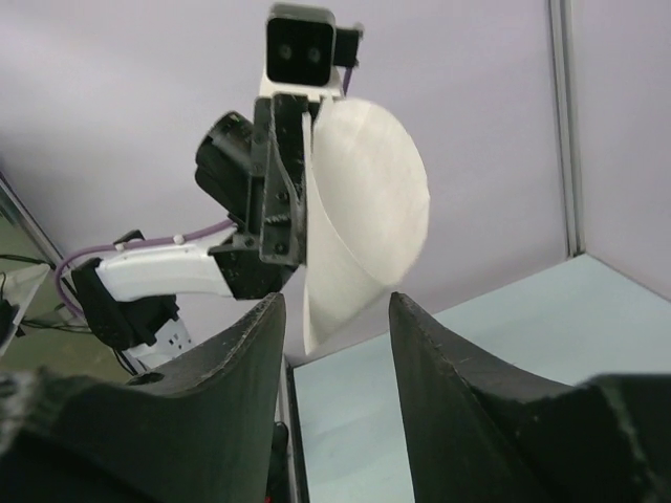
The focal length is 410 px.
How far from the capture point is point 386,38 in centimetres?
71.5

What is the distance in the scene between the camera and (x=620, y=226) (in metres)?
0.800

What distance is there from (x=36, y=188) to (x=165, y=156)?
230 mm

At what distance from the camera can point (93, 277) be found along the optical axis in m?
0.457

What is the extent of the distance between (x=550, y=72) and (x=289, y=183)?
0.794 metres

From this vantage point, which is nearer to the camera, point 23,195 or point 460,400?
point 460,400

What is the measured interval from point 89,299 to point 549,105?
86.5 centimetres

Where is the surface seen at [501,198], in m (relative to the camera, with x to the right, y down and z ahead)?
(0.352, -0.120, 0.890)

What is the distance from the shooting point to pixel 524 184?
885mm

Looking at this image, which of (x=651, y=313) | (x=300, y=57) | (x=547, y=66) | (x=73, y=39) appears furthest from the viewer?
(x=547, y=66)

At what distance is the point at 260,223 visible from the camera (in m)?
0.268

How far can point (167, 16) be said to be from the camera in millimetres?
638

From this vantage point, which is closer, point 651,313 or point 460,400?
point 460,400

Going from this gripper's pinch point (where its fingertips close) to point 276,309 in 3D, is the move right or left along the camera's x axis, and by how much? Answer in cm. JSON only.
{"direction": "left", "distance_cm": 1.9}

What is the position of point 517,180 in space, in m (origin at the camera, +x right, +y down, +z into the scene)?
(0.382, -0.157, 0.878)

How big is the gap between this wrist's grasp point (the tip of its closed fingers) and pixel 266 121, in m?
0.141

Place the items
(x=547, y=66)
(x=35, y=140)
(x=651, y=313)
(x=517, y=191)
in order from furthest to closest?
(x=517, y=191) → (x=547, y=66) → (x=651, y=313) → (x=35, y=140)

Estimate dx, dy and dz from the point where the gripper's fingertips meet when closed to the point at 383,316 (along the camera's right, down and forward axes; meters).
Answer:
(0.101, 0.129, 0.800)

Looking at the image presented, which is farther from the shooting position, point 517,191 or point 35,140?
point 517,191

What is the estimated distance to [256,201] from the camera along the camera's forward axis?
0.263m

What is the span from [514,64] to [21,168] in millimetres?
905

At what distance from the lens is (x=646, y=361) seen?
2.123 ft

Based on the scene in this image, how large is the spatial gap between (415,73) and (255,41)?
11.41 inches

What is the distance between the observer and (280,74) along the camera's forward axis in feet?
0.852

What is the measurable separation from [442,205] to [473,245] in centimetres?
13.1

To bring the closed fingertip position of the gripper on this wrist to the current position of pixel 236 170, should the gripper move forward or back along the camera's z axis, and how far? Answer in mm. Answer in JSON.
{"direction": "forward", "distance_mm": 178}

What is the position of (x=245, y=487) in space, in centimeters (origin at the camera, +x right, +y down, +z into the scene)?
(-2.0, 5.1, 8.8)
